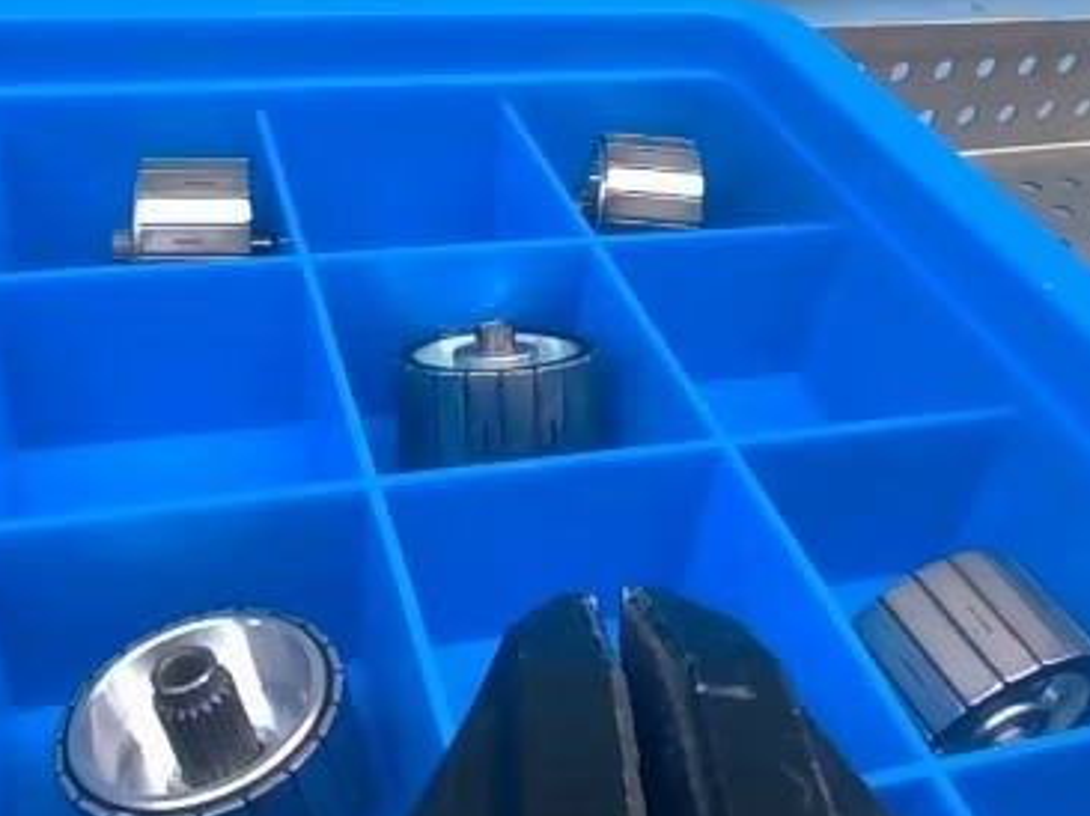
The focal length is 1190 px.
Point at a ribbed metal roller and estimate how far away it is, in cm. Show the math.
Position in the image: (212, 748)
Edges: (76, 803), (356, 721)
Size in pixels = √((356 − 76)² + (803 − 721)²) = 292 px
Actual size ≈ 3.2 cm
Depth = focal length × actual size ÷ size in pixels = 1190 × 3.2 ÷ 292 = 13.0 cm
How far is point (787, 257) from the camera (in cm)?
21.5
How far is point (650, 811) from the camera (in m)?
0.076
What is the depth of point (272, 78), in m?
0.221
